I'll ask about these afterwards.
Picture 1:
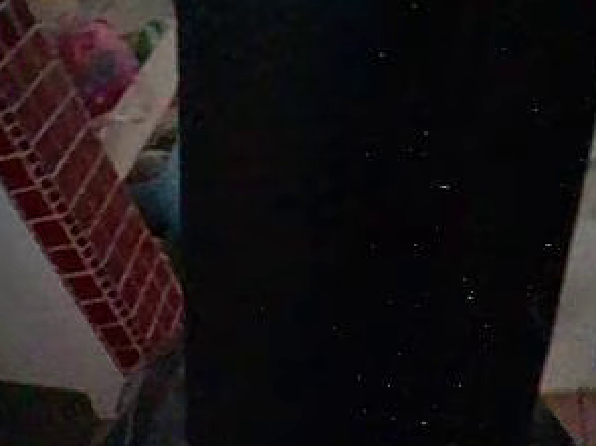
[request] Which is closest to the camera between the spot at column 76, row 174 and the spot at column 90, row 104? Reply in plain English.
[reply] The spot at column 76, row 174, by the look of it.
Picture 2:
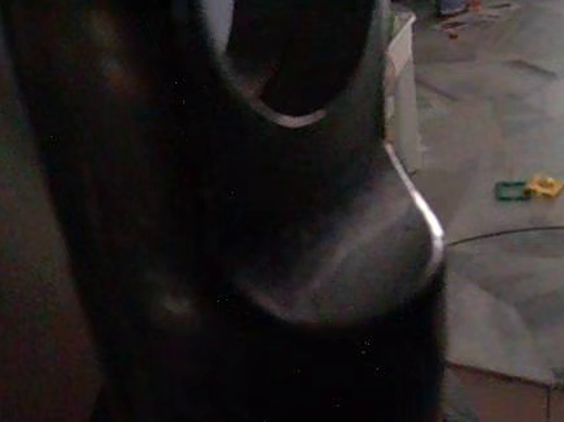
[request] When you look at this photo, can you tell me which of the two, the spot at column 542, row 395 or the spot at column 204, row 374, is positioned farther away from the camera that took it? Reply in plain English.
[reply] I'd go with the spot at column 542, row 395.
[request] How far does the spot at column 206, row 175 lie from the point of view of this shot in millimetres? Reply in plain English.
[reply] Roughly 50mm.
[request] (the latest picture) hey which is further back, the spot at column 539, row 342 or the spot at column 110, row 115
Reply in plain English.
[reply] The spot at column 539, row 342 lies farther out.
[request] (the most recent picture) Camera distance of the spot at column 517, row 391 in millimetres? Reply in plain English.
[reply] Roughly 868mm from the viewpoint.
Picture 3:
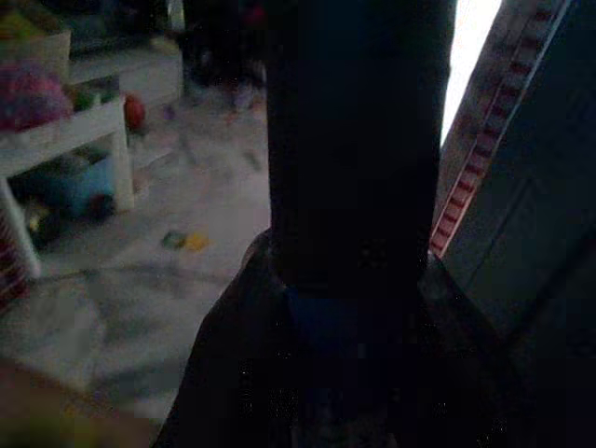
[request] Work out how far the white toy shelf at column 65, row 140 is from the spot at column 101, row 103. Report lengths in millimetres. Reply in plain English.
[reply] ~174mm
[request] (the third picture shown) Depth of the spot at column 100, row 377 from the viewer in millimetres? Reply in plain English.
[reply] Roughly 851mm from the viewpoint.
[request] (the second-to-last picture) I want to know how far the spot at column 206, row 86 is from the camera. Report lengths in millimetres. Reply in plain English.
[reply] Estimated at 48mm.
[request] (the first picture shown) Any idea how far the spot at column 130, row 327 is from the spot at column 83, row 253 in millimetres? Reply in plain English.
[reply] Just about 140mm.
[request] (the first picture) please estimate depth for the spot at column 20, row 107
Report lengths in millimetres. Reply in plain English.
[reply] 993mm.
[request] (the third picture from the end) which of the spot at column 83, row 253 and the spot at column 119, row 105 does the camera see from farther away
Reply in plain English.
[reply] Probably the spot at column 119, row 105.
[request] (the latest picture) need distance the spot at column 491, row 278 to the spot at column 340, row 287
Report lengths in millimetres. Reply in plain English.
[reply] That's roughly 420mm.
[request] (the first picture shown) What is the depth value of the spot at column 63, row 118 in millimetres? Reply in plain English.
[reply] I'd say 1075mm.
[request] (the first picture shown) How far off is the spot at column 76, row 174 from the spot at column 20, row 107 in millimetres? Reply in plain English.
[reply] Estimated: 123mm.
